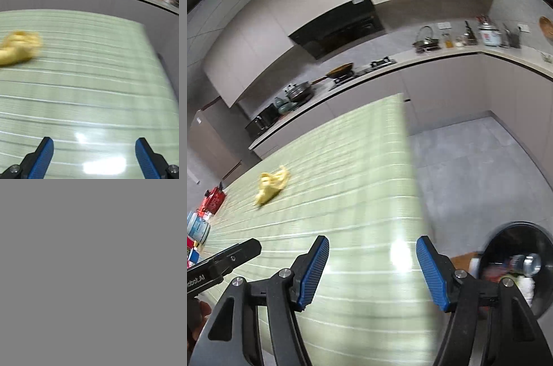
The straight-line distance between the spot at pixel <69, 6> and the green striped counter located at <73, 106> is 161.0 cm.
Along the camera's viewing axis, the green striped counter located at <73, 106> is 25.8 cm out.
Judging by eye, the spot at pixel <155, 151> is 22.3 cm from the camera.
The z-distance from the camera to the spot at pixel <27, 19> is 45.1 cm.
The real-world distance between the spot at pixel <155, 151> and the spot at pixel <100, 125> is approximately 11.0 cm.
The distance of the spot at pixel <15, 112> from the spot at pixel <42, 94> is about 6.1 cm.
